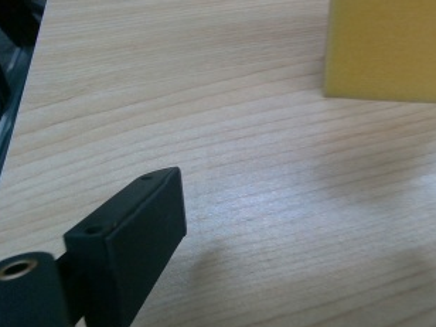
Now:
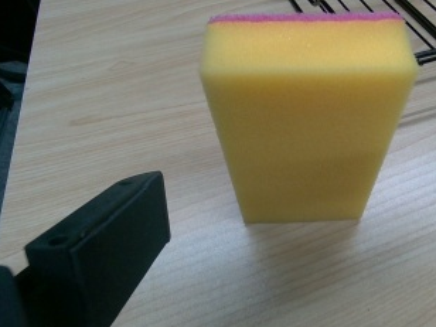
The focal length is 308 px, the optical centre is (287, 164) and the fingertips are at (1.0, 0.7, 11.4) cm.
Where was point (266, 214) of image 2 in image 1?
[355, 89]
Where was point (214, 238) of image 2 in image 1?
[285, 109]
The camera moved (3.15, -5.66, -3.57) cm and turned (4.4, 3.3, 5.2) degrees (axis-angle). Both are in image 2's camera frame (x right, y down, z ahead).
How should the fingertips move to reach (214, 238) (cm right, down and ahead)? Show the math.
In image 1: (285, 109)
Lens distortion: small
Without the rotation = (285, 109) rotated by (-4.4, -3.3, -5.2) degrees = (263, 134)
Parallax in y = 134 - 238 = -104 px
Pixels from centre = 134 - 164 = -30 px
Depth = (focal length * move down - pixels from centre * move ahead) / parallax = (308 * (-5.66) - (-30) * (-3.57)) / (-104) = (-1743.28 - 107.1) / (-104) = -1850.38 / (-104) = 17.8 cm
Right of the camera = (x - centre x) * depth / focal length = (214 - 287) * 17.8 / 308 = -4.2 cm
Down from the camera = (y - centre y) * depth / focal length = (238 - 164) * 17.8 / 308 = 4.3 cm
Offset = (right, down, depth) - fingertips = (-4.2, 4.3, 17.8) - (1.0, 0.7, 11.4) = (-5.2, 3.6, 6.4) cm
Is that point where the fingertips would close? no
